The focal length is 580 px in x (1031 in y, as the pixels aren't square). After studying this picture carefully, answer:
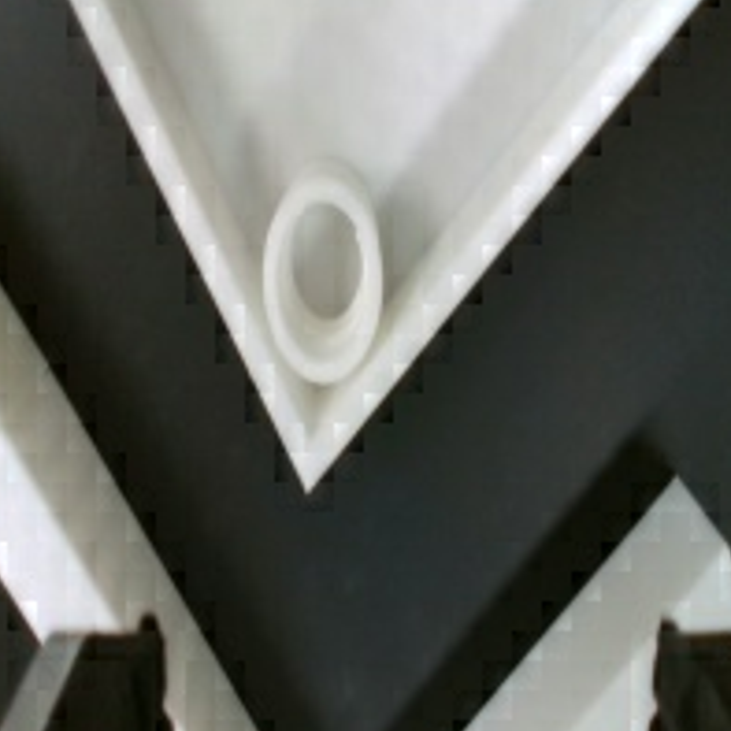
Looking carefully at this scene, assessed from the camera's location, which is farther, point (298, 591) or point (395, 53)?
point (298, 591)

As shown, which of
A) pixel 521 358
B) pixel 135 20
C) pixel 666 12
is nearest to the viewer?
pixel 666 12

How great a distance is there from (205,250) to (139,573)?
69 millimetres

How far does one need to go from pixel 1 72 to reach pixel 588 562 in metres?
0.21

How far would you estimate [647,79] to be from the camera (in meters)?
0.18

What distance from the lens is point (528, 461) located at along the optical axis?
19.9 centimetres

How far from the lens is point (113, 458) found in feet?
0.64

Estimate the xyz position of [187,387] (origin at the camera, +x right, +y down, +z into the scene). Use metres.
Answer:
(-0.058, 0.004, 0.190)

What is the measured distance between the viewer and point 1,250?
18.1 centimetres

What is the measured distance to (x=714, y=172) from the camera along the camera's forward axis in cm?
18.4

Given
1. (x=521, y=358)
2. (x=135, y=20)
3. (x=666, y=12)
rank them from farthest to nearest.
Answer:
1. (x=521, y=358)
2. (x=135, y=20)
3. (x=666, y=12)

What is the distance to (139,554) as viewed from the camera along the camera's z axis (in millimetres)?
188

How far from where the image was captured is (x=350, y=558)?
0.666 feet

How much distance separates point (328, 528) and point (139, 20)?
0.348 feet

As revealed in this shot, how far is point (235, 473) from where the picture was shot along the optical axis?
7.72 inches

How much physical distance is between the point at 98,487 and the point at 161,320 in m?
0.04

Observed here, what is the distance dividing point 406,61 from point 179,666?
12.5cm

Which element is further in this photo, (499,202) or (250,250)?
(250,250)

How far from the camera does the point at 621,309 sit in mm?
191

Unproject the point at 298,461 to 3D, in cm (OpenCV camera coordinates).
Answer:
(-1.8, 1.5, 16.0)

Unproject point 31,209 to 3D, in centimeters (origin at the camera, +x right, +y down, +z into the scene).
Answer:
(-10.1, -2.7, 17.9)

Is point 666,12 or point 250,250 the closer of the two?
point 666,12

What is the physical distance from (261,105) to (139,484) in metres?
0.08
